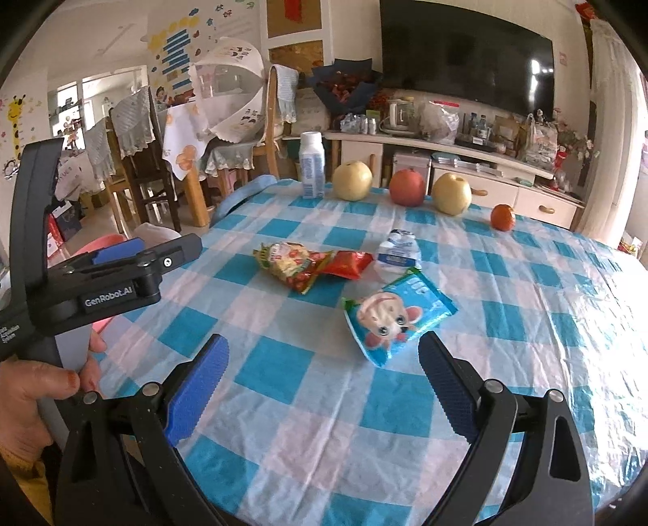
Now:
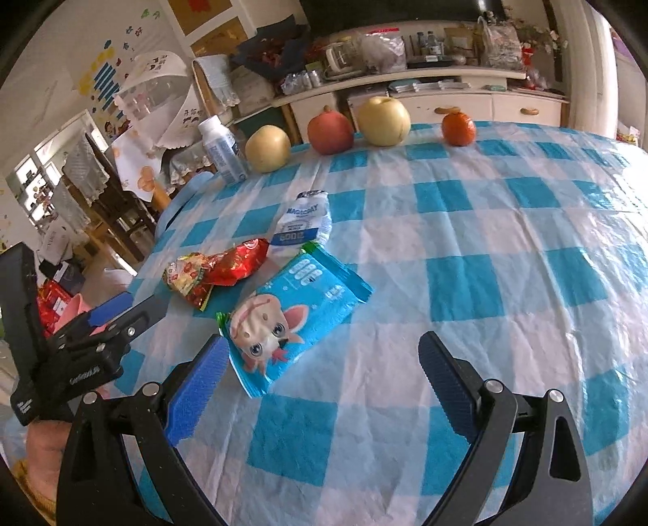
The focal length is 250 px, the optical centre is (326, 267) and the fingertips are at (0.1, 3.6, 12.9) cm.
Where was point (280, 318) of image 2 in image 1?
[402, 312]
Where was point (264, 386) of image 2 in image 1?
[385, 360]
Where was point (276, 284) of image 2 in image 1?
[398, 288]
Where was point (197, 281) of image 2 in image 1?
[301, 267]
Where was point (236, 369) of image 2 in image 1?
[360, 344]
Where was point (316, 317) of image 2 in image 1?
[427, 316]
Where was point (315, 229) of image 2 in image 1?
[413, 260]
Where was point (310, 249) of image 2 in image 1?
[415, 272]
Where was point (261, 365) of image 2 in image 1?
[386, 343]
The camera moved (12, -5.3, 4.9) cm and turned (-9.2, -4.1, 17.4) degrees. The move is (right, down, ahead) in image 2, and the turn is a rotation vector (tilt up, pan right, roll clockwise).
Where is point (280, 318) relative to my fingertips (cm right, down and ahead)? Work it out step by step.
In image 1: (402, 312)
Lens distortion: small
Without the rotation = (402, 312) rotated by (9.2, 4.1, -17.4) degrees = (425, 245)
Disparity in x = 425 - 280 = 145 px
Pixels from centre = 425 - 326 = 99 px
Depth = (focal length * move right - pixels from centre * move ahead) / disparity = (250 * 12 - 99 * 4.9) / 145 = (3000 - 485.1) / 145 = 2514.9 / 145 = 17.3 cm
Right of the camera = (x - centre x) * depth / focal length = (280 - 326) * 17.3 / 250 = -3.2 cm
Down from the camera = (y - centre y) * depth / focal length = (318 - 267) * 17.3 / 250 = 3.5 cm
From the fingertips = (right, down, depth) - fingertips = (-3.2, 3.5, 17.3) - (0.1, 3.6, 12.9) = (-3.3, -0.1, 4.4) cm
Between the fingers? no
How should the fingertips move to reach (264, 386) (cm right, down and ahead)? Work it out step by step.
In image 1: (385, 360)
Lens distortion: too large to triangulate
Estimated depth ~ 14.9 cm
Right of the camera ~ -4.1 cm
Down from the camera ~ 7.9 cm
From the fingertips = (right, down, depth) - fingertips = (-4.1, 7.9, 14.9) - (0.1, 3.6, 12.9) = (-4.2, 4.3, 2.0) cm
Between the fingers? no
